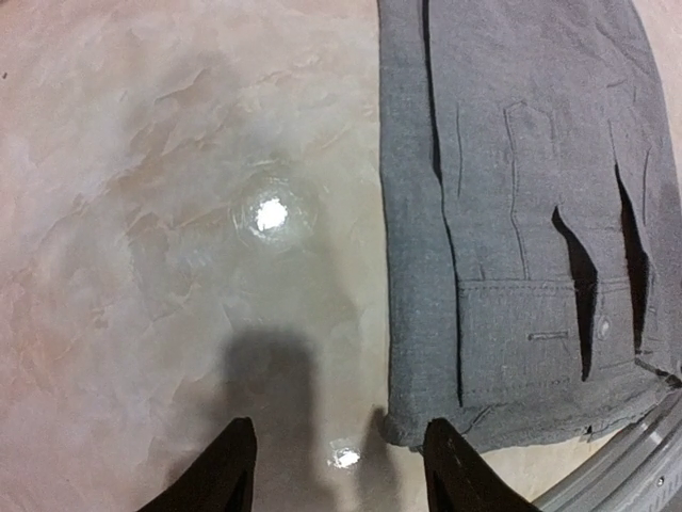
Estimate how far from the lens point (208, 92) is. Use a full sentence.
Point (208, 92) appears at a camera distance of 5.7 inches.
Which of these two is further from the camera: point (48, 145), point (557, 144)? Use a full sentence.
Between point (557, 144) and point (48, 145), the one that lies farther from the camera is point (557, 144).
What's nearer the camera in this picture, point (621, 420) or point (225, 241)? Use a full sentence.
Of the two, point (621, 420) and point (225, 241), the one nearest the camera is point (225, 241).
